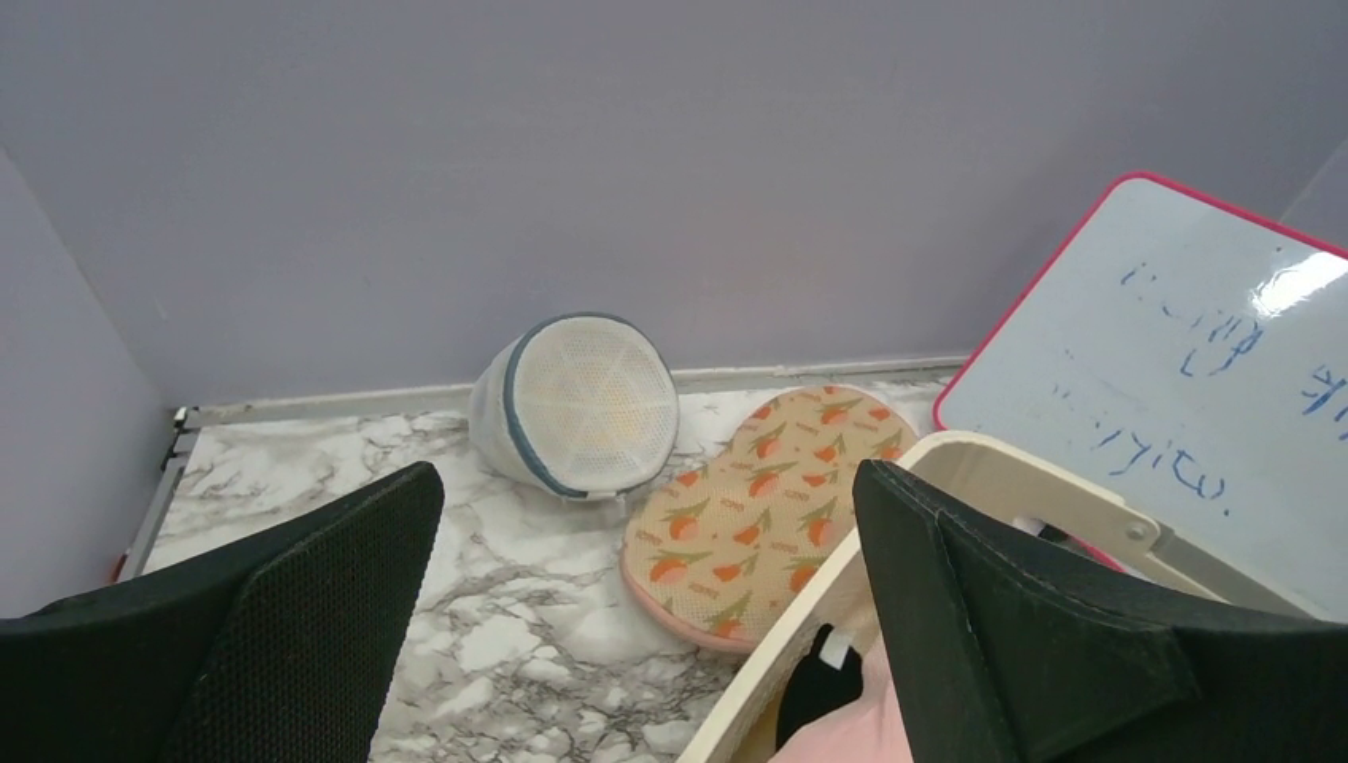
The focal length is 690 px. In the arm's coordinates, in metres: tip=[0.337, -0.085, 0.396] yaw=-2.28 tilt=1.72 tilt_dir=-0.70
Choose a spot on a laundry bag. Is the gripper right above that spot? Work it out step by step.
Laundry bag: pixel (573, 404)
Going straight down, the gripper lands: below the picture
Gap right in the picture ≈ -0.052 m
Gap up in the picture ≈ 0.332 m
Picture right, in the arm's axes = (cos(yaw), sin(yaw)) = (cos(-2.28), sin(-2.28)) = (-0.651, -0.759)
Picture up, in the arm's axes = (-sin(yaw), cos(yaw)) = (0.759, -0.651)
Move = gap right · picture right + gap up · picture up = -0.052 · (-0.651, -0.759) + 0.332 · (0.759, -0.651) = (0.286, -0.177) m
New position = tip + move = (0.337, -0.085) + (0.286, -0.177) = (0.623, -0.262) m
Length of the move = √(0.286² + (-0.177)²) = 0.336 m
Lined up (within 0.02 m)? 0.336 ≥ 0.02, so no
